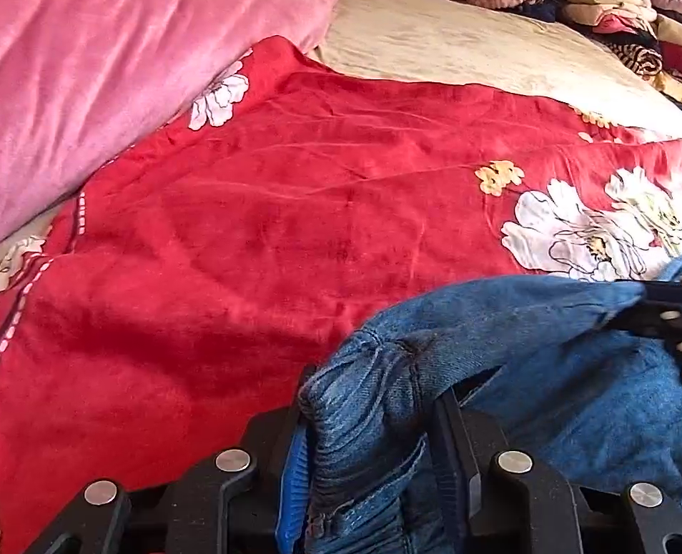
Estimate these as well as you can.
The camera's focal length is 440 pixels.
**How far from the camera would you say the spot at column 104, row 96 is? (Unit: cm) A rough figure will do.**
roughly 29 centimetres

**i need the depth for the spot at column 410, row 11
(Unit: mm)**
roughly 1016 millimetres

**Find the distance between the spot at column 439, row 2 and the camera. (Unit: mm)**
roughly 1227 millimetres

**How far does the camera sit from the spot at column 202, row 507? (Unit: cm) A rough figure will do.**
roughly 7 centimetres

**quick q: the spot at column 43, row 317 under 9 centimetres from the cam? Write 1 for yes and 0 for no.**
0

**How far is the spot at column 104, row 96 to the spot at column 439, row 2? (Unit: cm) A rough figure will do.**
roughly 131 centimetres

